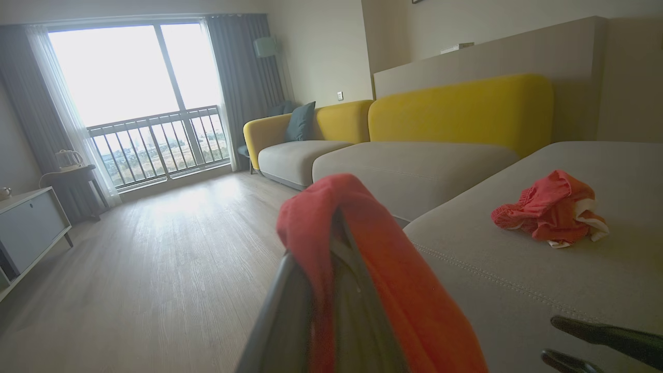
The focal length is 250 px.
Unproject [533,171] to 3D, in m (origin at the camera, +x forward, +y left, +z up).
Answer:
(0.763, -0.633, 0.023)

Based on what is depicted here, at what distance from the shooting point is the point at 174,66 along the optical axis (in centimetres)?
317.8

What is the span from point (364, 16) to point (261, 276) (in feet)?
6.943

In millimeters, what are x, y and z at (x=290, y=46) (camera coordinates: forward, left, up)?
(3146, 486, 1668)

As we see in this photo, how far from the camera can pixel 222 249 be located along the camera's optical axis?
1.438 m

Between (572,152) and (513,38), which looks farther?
(513,38)

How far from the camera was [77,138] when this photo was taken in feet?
8.537

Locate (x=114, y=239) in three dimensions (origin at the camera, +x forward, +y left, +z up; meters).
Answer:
(1.877, 1.632, -0.460)

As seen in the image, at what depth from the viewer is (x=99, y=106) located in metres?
2.808

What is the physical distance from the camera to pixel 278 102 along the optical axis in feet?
11.732

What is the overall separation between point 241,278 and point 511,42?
69.76 inches

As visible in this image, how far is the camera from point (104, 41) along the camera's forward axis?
2771mm

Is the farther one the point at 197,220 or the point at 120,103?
the point at 120,103

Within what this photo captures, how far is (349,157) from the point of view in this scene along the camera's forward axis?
60.24 inches

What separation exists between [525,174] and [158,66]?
3852mm

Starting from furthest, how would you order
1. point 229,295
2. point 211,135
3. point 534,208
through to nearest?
point 211,135
point 229,295
point 534,208

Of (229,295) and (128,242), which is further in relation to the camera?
(128,242)

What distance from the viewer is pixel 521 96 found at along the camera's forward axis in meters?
1.094

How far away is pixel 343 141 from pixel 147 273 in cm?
155.3

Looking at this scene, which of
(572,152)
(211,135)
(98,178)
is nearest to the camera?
(572,152)

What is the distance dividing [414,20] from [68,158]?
3355 mm

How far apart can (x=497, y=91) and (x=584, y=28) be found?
0.395 metres

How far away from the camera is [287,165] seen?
2102mm
